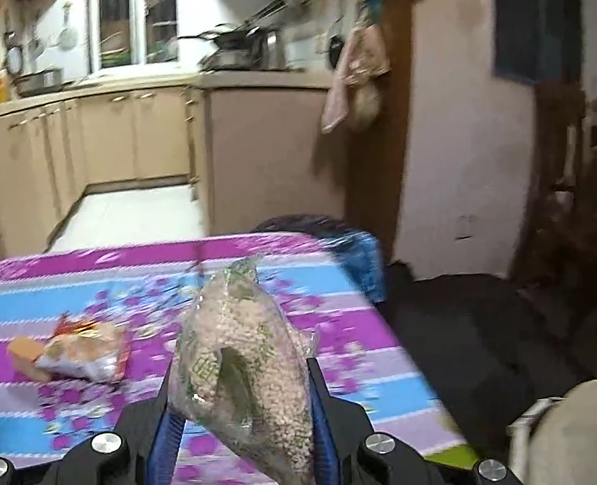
distance from camera to the spot at pixel <338, 132>: 1.30 m.
distance from the spot at pixel <509, 246> to the spot at pixel <338, 132>: 0.89 m.
nearer of the spot at pixel <509, 246> and the spot at pixel <35, 15>: The spot at pixel <509, 246>.
the spot at pixel <277, 158> vs the spot at pixel <112, 227> farther: The spot at pixel <112, 227>.
